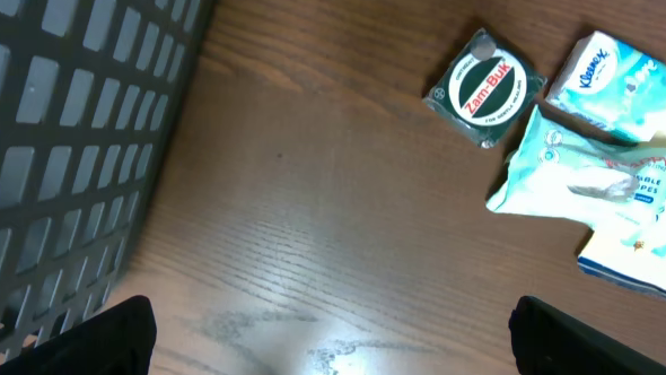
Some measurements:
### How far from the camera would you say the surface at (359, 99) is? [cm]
About 29.7 centimeters from the camera.

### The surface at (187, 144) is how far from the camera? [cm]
Approximately 30.6 centimeters.

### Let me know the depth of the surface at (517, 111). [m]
Around 0.268 meters.

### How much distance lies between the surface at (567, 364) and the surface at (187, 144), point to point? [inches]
I'd say 11.7 inches.

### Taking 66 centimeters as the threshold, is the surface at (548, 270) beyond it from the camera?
No.

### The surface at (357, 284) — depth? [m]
Estimated at 0.310 meters.

